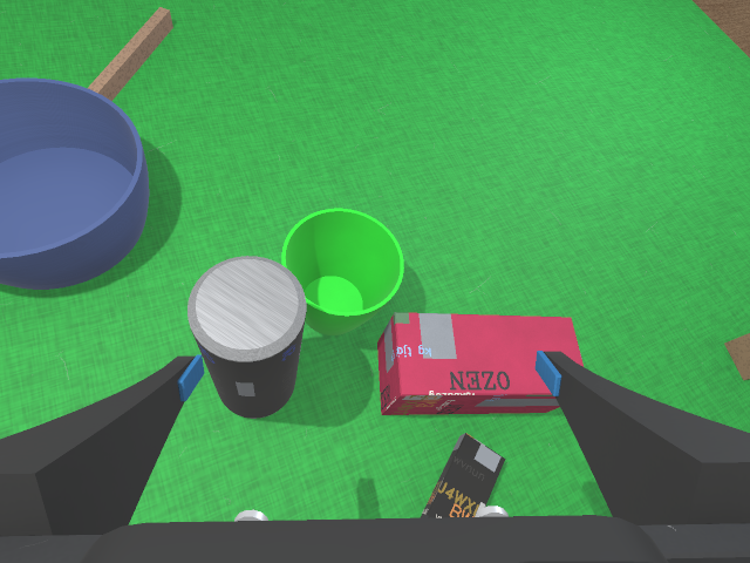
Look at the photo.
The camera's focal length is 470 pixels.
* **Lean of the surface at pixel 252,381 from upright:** 0 deg
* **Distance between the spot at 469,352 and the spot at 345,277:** 121 mm
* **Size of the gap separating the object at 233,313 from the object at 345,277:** 14 mm
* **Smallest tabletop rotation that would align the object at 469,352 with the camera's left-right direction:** 3 deg
